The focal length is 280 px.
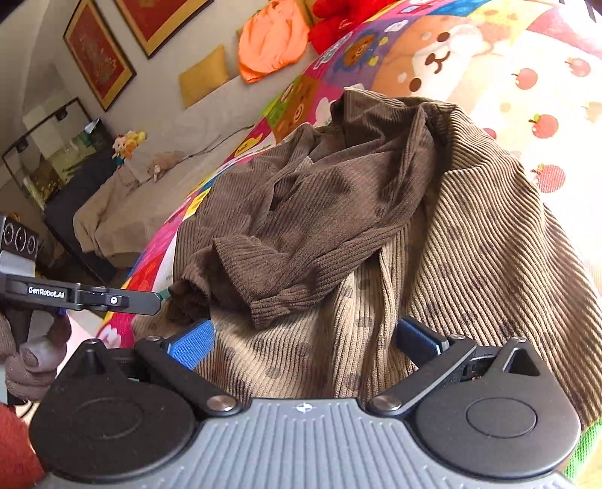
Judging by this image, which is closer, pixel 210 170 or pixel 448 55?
pixel 448 55

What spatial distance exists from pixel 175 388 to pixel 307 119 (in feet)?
1.93

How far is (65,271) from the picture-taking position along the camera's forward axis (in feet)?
9.17

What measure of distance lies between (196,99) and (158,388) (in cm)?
169.7

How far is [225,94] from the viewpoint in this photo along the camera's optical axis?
115.9cm

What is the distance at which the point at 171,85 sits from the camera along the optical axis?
1.43 meters

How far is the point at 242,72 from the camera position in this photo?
101.9 cm

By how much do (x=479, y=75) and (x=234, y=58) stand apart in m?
1.43

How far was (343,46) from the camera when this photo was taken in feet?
1.57

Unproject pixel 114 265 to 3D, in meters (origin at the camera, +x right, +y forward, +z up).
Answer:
(-1.483, 1.832, -0.074)

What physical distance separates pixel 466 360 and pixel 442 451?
0.04m

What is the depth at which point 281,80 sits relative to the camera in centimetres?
99.4

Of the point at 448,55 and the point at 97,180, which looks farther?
the point at 97,180

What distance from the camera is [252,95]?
109.6 cm

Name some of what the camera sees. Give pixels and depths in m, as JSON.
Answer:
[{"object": "red plush", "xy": [338, 14], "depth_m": 0.706}, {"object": "yellow cushion", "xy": [203, 75], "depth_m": 1.252}, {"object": "orange cloth", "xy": [271, 41], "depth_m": 0.913}]

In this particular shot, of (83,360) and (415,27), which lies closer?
(83,360)

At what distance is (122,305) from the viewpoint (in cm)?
16.7

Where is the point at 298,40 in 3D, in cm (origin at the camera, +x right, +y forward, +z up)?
(-2.3, 86.5, 83.9)
